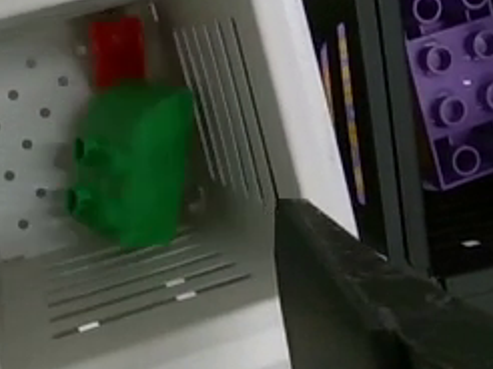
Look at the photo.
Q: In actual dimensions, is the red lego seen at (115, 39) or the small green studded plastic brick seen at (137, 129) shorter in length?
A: The red lego.
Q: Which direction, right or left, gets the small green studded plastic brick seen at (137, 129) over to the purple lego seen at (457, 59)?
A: Right.
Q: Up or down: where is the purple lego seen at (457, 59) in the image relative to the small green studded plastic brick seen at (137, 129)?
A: Up.
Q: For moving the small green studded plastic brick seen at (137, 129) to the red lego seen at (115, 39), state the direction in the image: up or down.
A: Up.
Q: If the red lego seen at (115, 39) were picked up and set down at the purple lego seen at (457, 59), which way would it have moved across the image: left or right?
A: Right.
